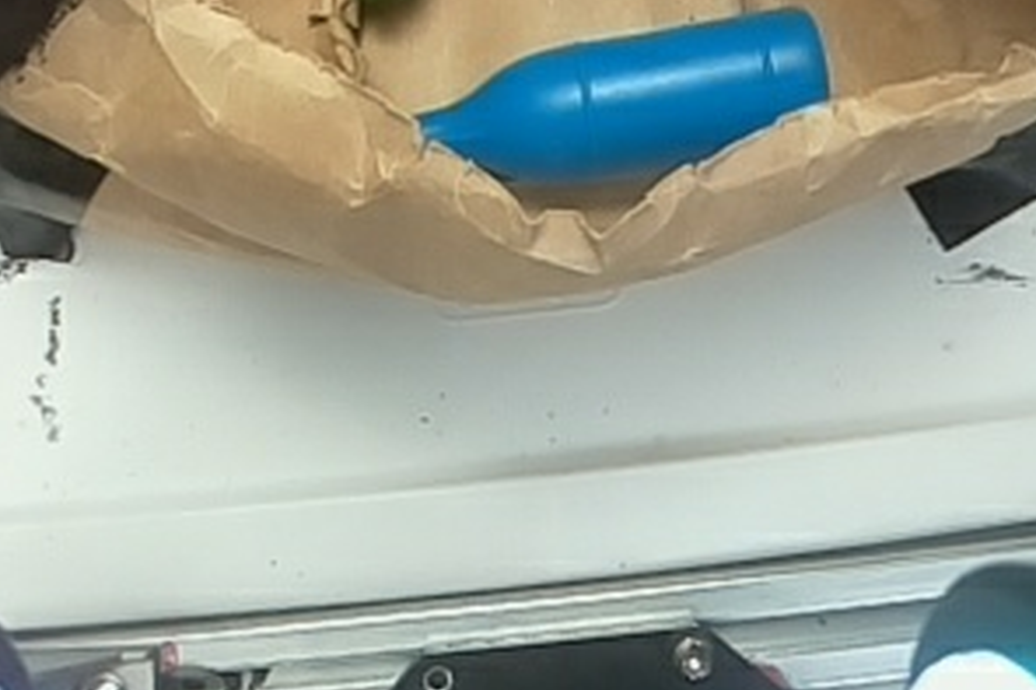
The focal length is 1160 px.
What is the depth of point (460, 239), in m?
0.201
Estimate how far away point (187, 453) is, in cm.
30.0
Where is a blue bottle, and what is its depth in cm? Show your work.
Position in the image: (624, 110)
Edges: (615, 41), (638, 176)
Apparent size = sqrt((638 - 615)^2 + (176 - 41)^2) = 137 px
Real size ≈ 3.2 cm
Depth = focal length * real size / apparent size = 1160 * 3.2 / 137 = 27.1 cm
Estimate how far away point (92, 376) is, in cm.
30.3
